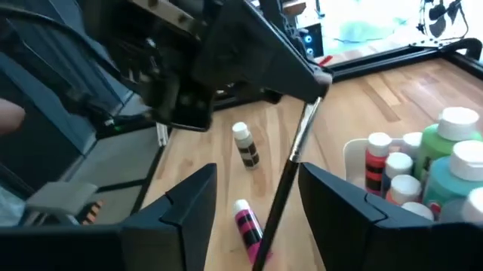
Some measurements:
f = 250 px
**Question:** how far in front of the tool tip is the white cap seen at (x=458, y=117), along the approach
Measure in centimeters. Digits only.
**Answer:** 12.4

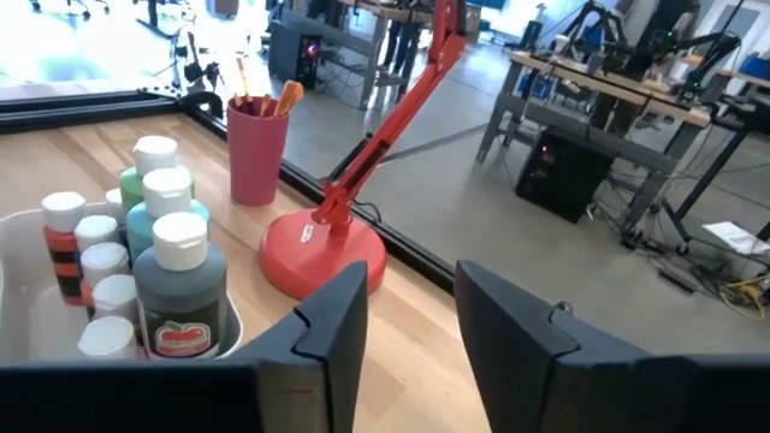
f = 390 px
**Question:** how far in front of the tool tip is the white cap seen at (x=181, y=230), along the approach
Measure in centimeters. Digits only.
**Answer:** 10.0

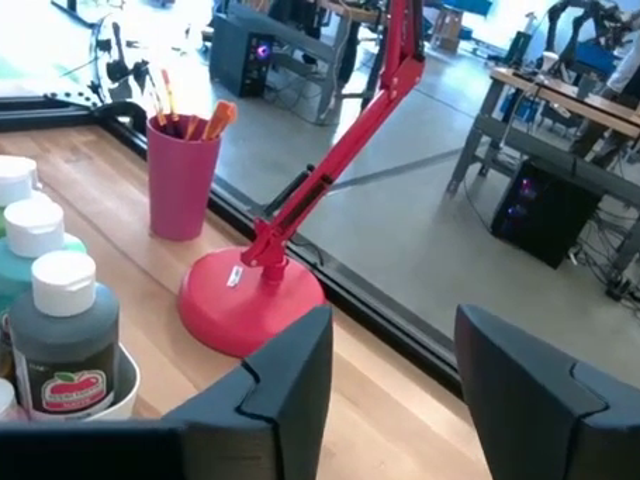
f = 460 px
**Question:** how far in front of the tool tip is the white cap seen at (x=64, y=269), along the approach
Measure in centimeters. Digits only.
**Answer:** 10.8

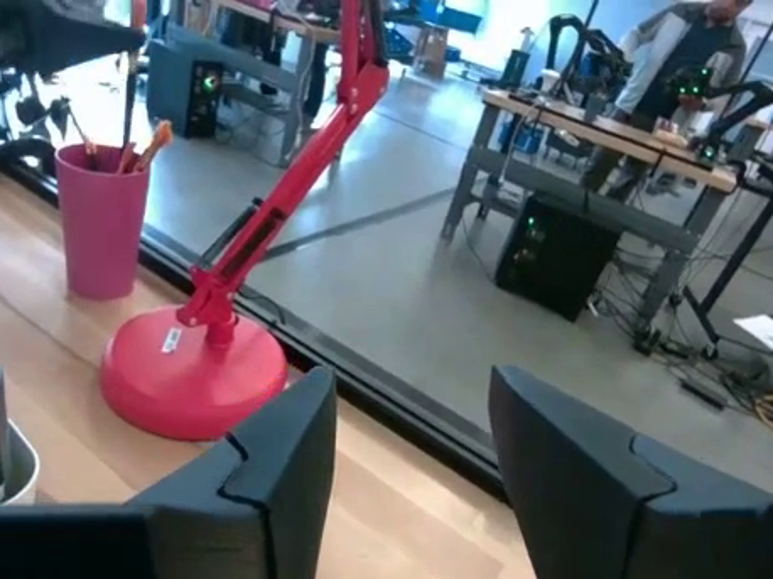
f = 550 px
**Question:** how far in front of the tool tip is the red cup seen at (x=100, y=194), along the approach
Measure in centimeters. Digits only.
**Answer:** 36.5

